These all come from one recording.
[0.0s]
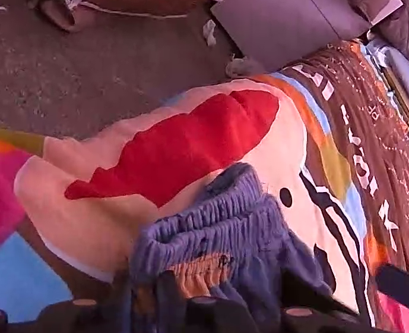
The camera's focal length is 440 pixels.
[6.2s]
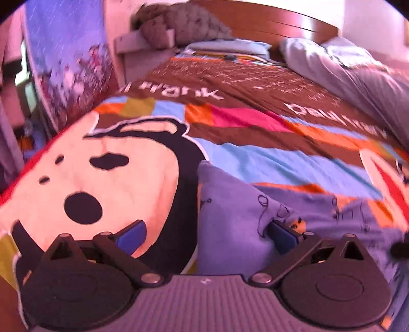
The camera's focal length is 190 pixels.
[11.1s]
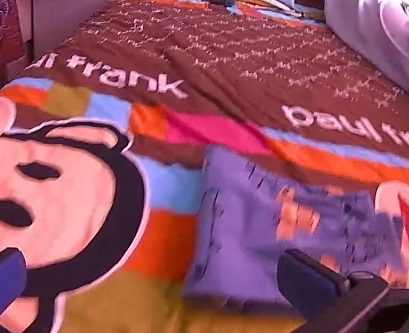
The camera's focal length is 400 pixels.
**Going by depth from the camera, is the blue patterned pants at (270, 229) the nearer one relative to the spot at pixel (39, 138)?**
yes

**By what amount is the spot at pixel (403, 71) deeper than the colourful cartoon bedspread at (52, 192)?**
508 mm

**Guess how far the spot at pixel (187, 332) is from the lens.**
268 mm

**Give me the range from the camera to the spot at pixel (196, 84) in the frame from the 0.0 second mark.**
1234 mm

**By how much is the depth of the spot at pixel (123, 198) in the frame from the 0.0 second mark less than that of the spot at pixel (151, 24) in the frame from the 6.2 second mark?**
708 mm

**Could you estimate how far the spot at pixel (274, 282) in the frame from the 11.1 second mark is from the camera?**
307 mm

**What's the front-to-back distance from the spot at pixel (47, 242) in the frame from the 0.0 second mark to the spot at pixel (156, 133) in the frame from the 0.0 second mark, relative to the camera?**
99 mm

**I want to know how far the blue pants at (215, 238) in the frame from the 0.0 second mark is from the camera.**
167 mm

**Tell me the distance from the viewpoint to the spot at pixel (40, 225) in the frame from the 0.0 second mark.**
147 mm

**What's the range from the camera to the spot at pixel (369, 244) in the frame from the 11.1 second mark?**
345 mm

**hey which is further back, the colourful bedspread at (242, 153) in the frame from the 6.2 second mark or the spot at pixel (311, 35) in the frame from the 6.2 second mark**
the spot at pixel (311, 35) in the frame from the 6.2 second mark

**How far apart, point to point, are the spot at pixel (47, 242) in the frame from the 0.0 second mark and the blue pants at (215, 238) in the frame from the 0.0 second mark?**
63 mm

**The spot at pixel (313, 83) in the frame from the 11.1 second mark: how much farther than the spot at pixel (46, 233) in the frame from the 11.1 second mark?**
466 mm

